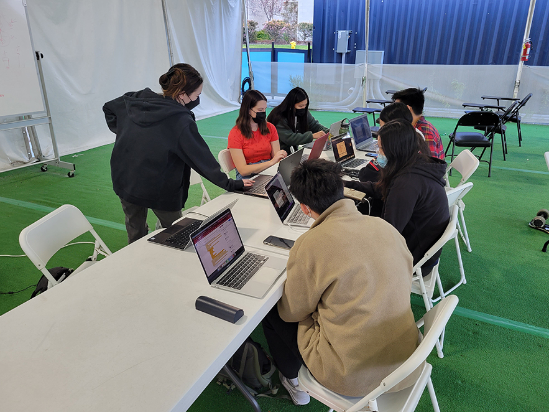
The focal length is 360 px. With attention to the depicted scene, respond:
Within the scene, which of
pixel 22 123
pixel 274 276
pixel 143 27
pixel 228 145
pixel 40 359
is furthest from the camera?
pixel 143 27

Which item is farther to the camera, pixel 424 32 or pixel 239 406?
pixel 424 32

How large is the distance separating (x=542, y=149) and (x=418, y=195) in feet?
17.9

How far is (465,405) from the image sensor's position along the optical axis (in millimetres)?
1618

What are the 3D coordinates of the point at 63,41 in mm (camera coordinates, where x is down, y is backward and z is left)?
(-2397, -5207, 3072)

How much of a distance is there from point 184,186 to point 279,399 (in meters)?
1.29

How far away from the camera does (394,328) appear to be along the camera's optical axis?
114 cm

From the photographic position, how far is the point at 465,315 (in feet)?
7.18

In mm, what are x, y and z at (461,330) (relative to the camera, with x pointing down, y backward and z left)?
(725, -2078, -1093)

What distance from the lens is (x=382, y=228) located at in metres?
1.19

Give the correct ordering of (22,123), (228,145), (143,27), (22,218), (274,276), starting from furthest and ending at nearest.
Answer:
(143,27) > (22,123) > (22,218) > (228,145) > (274,276)

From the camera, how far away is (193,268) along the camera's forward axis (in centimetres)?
151

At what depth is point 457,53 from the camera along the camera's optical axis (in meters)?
8.37

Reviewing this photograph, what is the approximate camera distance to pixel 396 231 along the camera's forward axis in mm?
1247

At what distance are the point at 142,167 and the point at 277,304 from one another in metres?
1.11

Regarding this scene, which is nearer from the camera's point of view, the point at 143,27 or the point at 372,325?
the point at 372,325

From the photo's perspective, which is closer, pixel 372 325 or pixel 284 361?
pixel 372 325

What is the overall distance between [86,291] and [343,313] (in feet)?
3.18

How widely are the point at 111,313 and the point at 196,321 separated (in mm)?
308

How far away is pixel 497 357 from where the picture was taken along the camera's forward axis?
189 centimetres

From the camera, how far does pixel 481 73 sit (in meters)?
7.65

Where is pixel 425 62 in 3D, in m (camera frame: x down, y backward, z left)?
(-3.49, -8.66, -3.68)

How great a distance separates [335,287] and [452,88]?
27.5 ft
